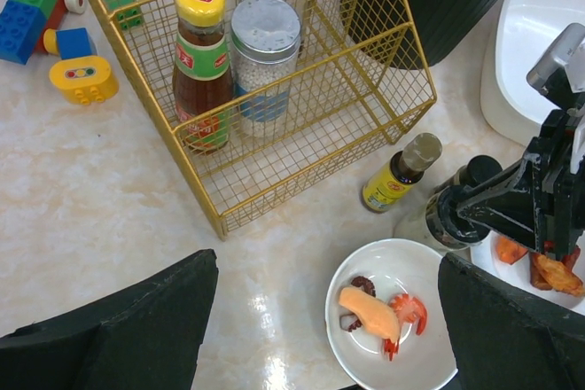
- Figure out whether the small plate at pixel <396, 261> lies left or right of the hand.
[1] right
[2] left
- [1] right
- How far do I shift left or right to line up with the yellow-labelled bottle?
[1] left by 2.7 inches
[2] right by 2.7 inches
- [2] right by 2.7 inches
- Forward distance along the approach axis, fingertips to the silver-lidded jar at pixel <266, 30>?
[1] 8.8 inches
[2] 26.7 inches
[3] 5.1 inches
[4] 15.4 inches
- [1] 8.8 inches
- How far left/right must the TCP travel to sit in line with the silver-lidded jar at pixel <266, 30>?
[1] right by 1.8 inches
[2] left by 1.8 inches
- [2] left by 1.8 inches
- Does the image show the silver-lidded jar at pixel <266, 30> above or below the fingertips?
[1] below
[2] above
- [2] above
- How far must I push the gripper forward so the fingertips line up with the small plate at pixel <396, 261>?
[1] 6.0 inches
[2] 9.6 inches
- [1] 6.0 inches
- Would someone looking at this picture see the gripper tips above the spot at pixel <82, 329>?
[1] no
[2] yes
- [2] yes
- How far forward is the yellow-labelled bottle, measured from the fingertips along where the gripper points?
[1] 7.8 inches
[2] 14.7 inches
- [1] 7.8 inches
